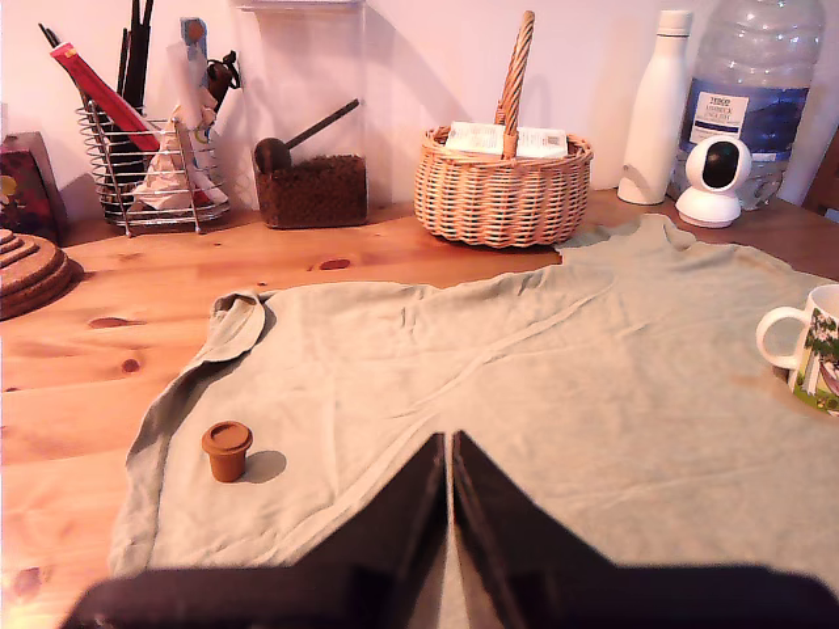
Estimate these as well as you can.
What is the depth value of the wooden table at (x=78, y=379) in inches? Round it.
The camera is 19 inches from the wooden table at (x=78, y=379).
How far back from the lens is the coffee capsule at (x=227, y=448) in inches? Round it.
Estimated at 15 inches.
